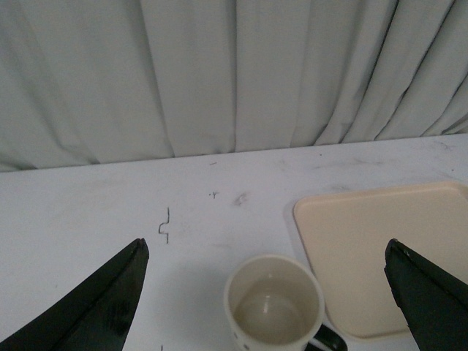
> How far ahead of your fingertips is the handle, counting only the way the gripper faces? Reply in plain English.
7.9 cm.
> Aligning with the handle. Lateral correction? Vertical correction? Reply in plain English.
The move is 7.5 cm to the right and 18.5 cm down.
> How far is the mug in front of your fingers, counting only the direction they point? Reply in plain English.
It's 15.8 cm.
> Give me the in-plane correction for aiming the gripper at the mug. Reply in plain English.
Just 4.1 cm to the right and 24.0 cm down.
